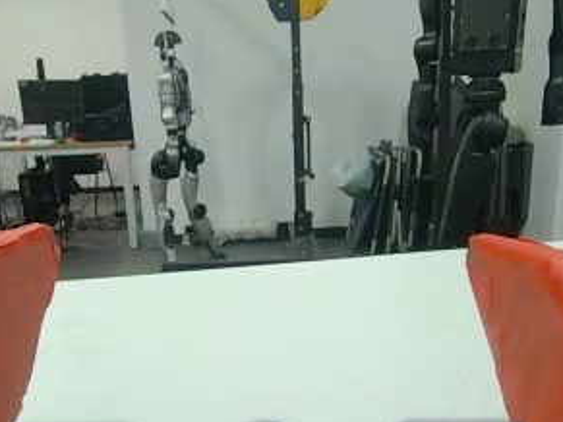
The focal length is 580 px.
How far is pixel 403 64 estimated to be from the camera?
11.602 feet

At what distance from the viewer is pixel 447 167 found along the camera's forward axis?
220.6cm

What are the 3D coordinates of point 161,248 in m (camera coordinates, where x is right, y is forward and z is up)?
(-0.825, 3.982, -0.257)

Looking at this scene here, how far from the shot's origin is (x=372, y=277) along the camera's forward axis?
639 mm

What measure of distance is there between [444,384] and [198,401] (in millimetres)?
168

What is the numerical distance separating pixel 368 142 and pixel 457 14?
1653 mm

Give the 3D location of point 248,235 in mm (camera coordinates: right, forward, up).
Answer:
(-212, 3756, -156)

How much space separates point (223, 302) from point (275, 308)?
2.07 inches

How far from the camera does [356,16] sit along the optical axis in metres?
3.502

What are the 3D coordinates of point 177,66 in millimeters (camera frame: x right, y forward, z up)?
(-604, 3499, 819)

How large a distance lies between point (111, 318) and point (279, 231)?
3226mm

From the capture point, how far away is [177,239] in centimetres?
371.6

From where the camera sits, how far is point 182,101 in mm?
3549

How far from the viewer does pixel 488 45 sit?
1.939 metres

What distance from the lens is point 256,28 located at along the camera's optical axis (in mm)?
3526

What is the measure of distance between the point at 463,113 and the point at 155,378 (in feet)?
6.114

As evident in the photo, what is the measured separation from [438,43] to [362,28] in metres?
1.445

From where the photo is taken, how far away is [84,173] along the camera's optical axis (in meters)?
4.366
